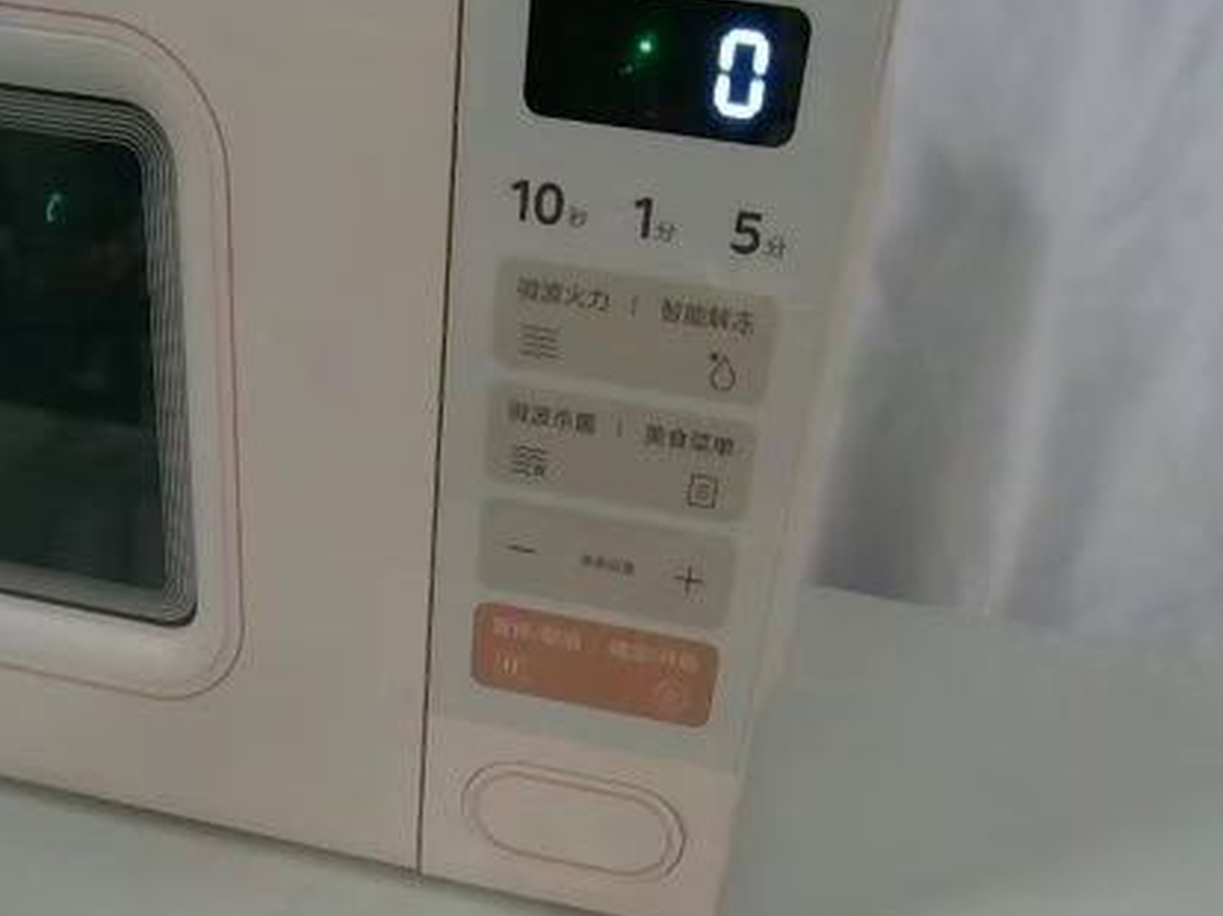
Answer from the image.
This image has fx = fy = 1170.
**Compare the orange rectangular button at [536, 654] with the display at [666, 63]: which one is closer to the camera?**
display

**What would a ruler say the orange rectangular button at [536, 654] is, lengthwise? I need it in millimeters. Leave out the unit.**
59

